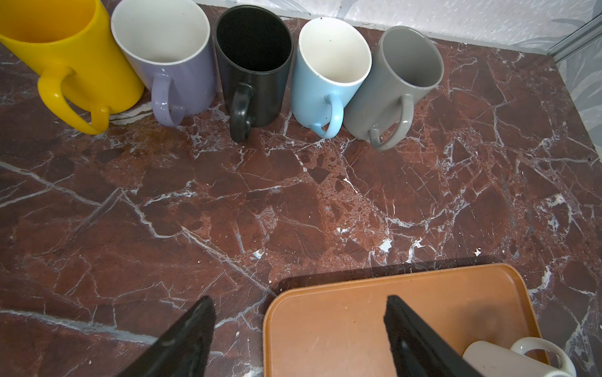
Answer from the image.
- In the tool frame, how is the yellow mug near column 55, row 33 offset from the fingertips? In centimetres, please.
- left: 24.3 centimeters, up: 12.2 centimeters, forward: 19.6 centimeters
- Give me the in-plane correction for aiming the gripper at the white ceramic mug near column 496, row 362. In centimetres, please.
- right: 22.8 centimeters, down: 18.8 centimeters
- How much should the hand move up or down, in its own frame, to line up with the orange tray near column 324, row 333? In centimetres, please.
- down: 16.1 centimeters
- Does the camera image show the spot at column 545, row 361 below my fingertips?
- yes
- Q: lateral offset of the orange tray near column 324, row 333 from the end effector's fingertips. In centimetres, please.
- right: 3.1 centimeters
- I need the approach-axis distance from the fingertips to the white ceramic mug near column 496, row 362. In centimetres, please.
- 6.8 centimeters
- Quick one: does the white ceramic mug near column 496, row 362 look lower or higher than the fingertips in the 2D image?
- lower
